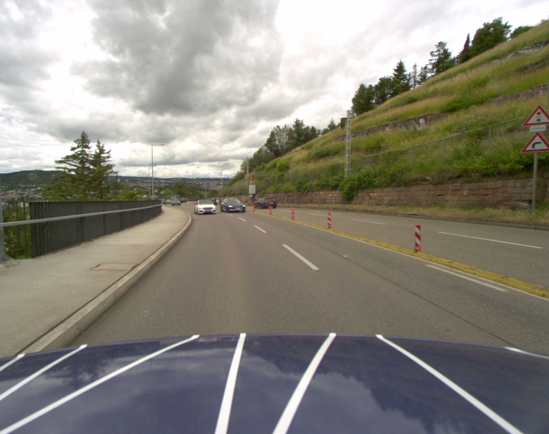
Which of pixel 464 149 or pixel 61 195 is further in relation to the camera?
pixel 61 195

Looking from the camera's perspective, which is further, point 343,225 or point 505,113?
point 505,113

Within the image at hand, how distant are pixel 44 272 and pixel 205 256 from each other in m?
3.76

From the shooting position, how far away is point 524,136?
13031 mm

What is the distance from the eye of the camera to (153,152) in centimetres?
4047

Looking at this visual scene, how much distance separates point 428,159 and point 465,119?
5.74 metres

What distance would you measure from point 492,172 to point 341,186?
12224 millimetres

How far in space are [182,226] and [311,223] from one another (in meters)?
7.34

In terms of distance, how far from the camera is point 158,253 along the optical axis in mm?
7398

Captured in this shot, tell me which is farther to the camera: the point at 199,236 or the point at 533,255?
the point at 199,236

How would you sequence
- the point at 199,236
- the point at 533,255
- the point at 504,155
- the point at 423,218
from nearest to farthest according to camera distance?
the point at 533,255 → the point at 199,236 → the point at 504,155 → the point at 423,218

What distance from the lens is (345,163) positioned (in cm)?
2934

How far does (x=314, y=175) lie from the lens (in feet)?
103

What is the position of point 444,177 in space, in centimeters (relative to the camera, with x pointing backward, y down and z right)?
(-1526, -218, 893)

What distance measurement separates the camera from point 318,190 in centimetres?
2806

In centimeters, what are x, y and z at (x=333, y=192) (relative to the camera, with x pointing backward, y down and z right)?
(-2608, -239, 543)

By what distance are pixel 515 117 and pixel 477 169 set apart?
7409 mm

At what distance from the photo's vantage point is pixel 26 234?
17.4 ft

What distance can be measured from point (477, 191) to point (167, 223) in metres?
16.0

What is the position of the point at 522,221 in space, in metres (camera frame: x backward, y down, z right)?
(-11.20, 0.11, 9.17)

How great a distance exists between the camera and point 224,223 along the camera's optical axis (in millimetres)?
16771

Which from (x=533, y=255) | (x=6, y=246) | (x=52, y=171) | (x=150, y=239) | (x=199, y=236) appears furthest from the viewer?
(x=52, y=171)

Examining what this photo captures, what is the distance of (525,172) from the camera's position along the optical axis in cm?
1178
